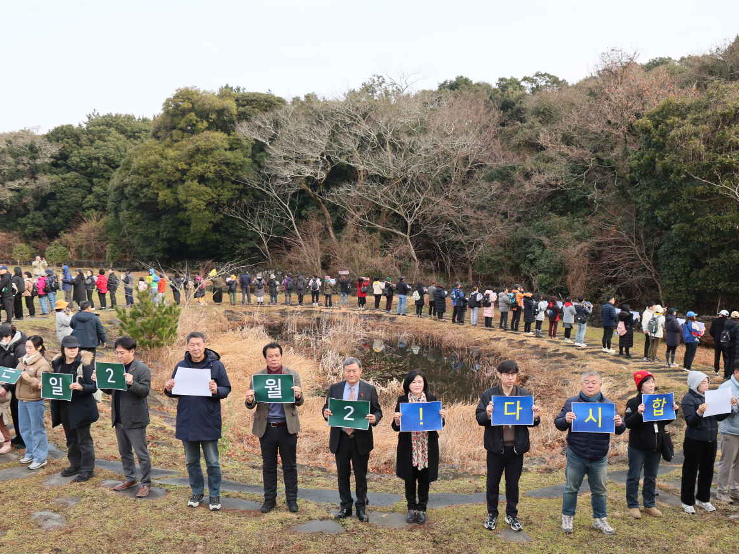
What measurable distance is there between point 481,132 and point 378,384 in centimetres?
2112

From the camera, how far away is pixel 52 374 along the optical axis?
6.53 m

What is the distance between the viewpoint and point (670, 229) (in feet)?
67.7

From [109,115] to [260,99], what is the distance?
17510mm

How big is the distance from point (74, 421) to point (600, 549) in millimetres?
5770

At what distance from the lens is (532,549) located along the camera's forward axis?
5234 millimetres

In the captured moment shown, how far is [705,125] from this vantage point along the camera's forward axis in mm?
17546

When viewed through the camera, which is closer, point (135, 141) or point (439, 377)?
point (439, 377)

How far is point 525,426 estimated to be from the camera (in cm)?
550

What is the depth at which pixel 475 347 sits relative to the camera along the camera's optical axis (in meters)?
18.7

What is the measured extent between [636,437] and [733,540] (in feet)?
4.30

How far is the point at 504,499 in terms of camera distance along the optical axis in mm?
6821

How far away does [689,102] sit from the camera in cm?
1863

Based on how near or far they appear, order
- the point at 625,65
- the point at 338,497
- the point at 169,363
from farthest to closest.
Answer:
the point at 625,65 → the point at 169,363 → the point at 338,497

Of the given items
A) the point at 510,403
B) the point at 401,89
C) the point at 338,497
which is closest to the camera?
the point at 510,403

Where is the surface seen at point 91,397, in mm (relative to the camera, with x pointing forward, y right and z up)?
(6579, -3166, -1376)

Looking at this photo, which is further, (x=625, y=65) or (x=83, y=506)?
(x=625, y=65)

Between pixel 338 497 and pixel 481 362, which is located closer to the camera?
pixel 338 497

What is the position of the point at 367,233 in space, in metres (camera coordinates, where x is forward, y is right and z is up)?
(31.41, -0.10, 2.39)

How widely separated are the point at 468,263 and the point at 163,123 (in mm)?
21066

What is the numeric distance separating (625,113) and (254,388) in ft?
70.2

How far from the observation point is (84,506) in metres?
5.96

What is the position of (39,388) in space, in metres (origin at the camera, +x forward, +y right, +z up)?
(6.90, -3.92, -1.33)
